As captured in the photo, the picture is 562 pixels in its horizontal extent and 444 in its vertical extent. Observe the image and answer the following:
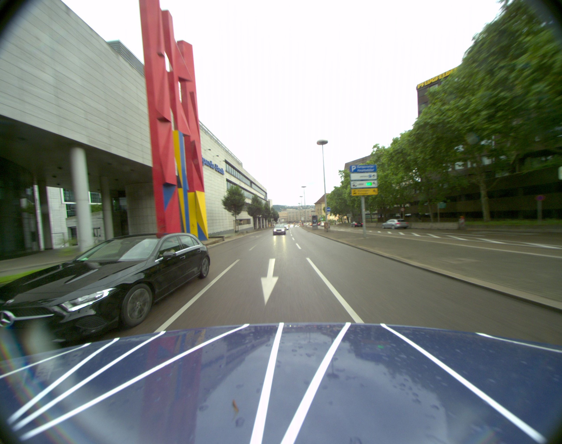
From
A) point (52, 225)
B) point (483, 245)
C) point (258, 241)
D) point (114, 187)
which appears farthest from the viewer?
point (114, 187)

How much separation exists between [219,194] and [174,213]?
22.5 metres

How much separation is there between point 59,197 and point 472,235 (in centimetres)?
9876

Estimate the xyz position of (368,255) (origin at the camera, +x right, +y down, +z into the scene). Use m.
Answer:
(3.90, 1.42, 8.91)

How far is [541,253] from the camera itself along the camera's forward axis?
23.5ft

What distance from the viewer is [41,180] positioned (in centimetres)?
2019

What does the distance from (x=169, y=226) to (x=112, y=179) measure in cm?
1641

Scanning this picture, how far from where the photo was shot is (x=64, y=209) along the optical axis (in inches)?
2527

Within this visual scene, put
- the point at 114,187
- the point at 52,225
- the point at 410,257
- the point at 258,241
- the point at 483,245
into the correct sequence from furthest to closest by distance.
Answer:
the point at 114,187 > the point at 52,225 > the point at 258,241 > the point at 483,245 > the point at 410,257

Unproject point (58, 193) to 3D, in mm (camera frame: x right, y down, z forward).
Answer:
(-71379, -9944, 63043)

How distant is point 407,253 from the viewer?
8146mm

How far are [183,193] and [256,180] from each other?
180 ft

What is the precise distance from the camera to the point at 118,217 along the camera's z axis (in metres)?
28.8

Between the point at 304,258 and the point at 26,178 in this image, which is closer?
the point at 304,258

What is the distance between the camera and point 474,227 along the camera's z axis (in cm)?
2080

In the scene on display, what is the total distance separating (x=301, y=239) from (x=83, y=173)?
53.8 feet

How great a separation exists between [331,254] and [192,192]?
39.7 feet

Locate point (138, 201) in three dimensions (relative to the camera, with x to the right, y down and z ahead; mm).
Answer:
(-18011, -2826, 24651)

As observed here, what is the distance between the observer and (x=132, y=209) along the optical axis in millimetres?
24871

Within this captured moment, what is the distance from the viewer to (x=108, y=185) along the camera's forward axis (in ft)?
68.0

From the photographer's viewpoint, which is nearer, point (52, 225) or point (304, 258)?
point (304, 258)

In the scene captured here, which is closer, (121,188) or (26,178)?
(26,178)

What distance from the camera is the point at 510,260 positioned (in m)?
5.86
